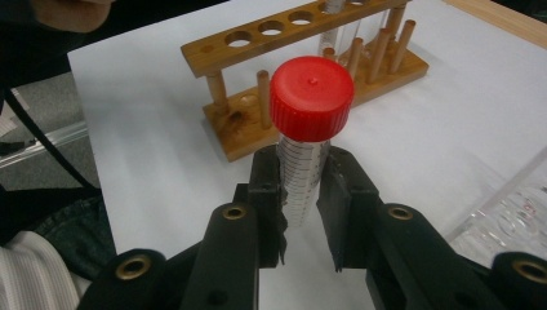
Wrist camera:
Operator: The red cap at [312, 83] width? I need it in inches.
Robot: Somewhere near 0.6 in.
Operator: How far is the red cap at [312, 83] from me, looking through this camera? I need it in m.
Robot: The depth is 0.055 m.
